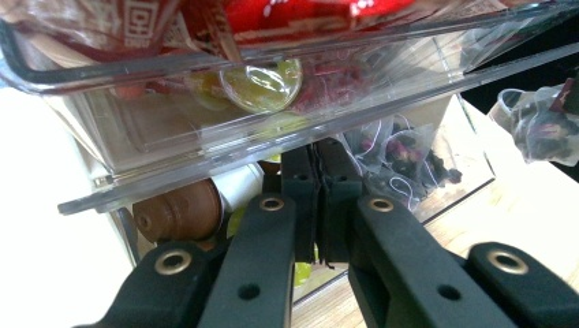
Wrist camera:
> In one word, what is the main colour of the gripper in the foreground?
Black
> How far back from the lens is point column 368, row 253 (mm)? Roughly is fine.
approximately 70 mm
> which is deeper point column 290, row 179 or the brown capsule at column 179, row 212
the brown capsule at column 179, row 212
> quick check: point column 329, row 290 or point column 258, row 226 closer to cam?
point column 258, row 226
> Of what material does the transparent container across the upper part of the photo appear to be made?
It appears to be made of clear plastic.
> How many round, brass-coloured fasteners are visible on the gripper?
Four fasteners
